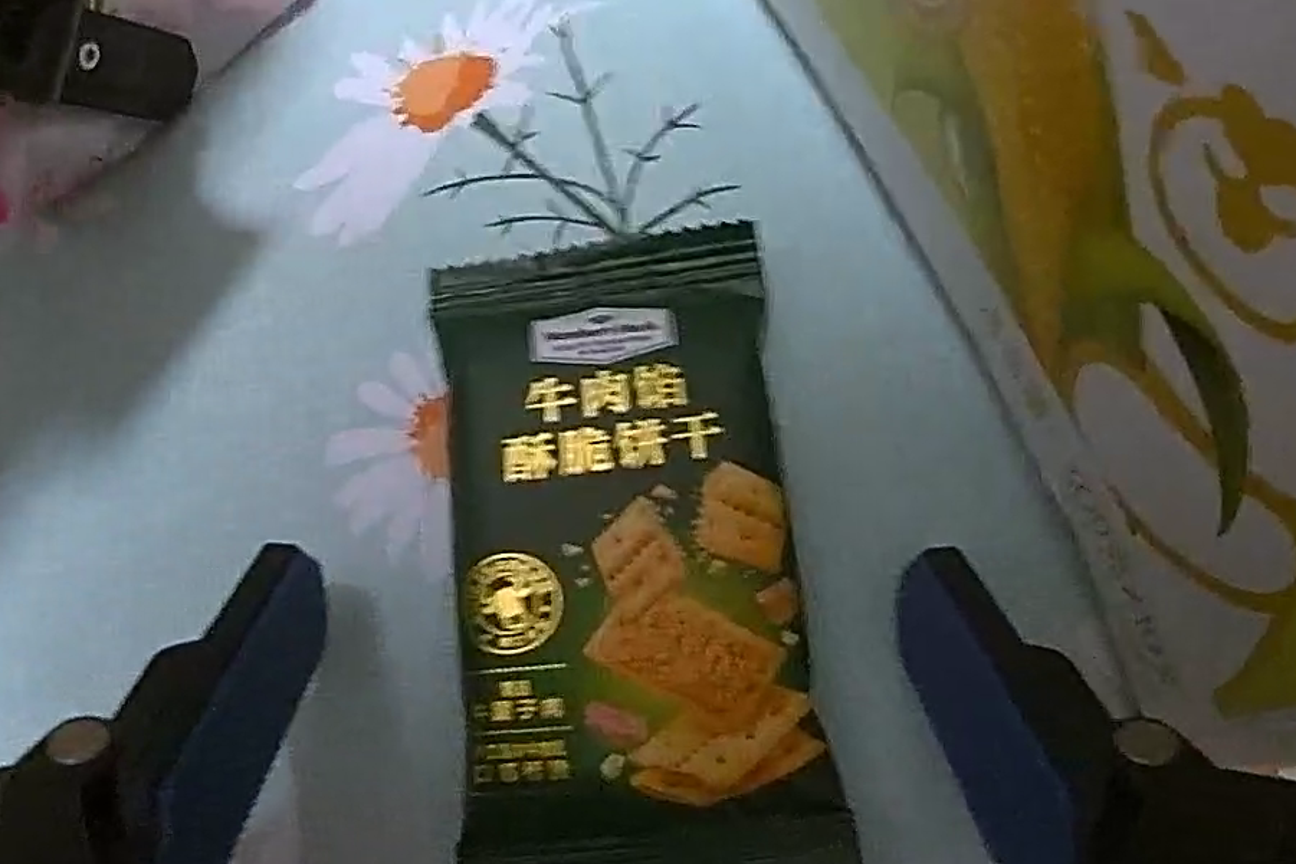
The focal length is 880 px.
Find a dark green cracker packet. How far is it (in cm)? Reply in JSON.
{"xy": [648, 745], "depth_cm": 10.9}
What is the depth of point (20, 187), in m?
0.154
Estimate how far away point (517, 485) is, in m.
0.129
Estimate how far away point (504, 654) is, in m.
0.118
